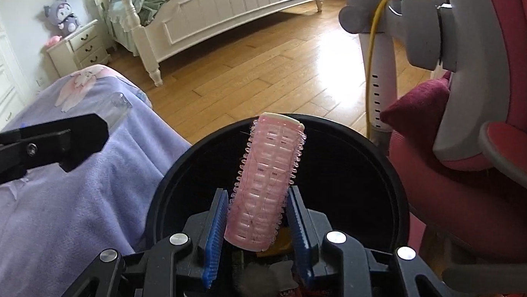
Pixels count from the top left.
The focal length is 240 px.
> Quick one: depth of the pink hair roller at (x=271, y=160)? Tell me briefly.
The depth is 11.3 cm.
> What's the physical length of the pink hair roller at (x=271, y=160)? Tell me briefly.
6.9 cm or so.
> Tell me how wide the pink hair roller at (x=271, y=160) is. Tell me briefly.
It measures about 2.5 cm.
